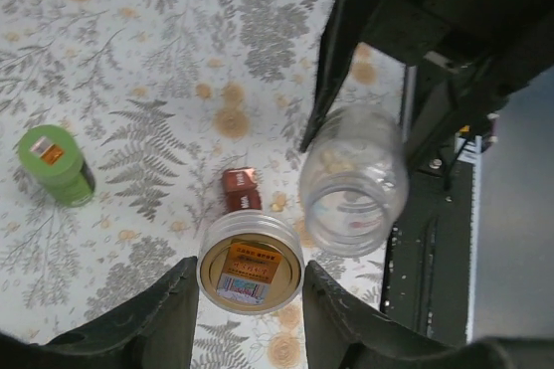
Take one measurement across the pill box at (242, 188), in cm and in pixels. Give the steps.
Physical size ≈ 4.0 cm
Edge pixels: (223, 191), (257, 187)
Apparent size = √((257 − 223)² + (191 − 187)²) = 34 px
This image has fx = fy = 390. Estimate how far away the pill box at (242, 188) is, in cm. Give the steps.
Depth = focal length × physical size / apparent size = 390 × 4.0 / 34 = 45.9 cm
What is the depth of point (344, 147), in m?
0.17
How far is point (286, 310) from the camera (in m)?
0.46
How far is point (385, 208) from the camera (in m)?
0.17
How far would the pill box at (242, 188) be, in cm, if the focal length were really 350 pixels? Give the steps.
Depth = focal length × physical size / apparent size = 350 × 4.0 / 34 = 41.2 cm
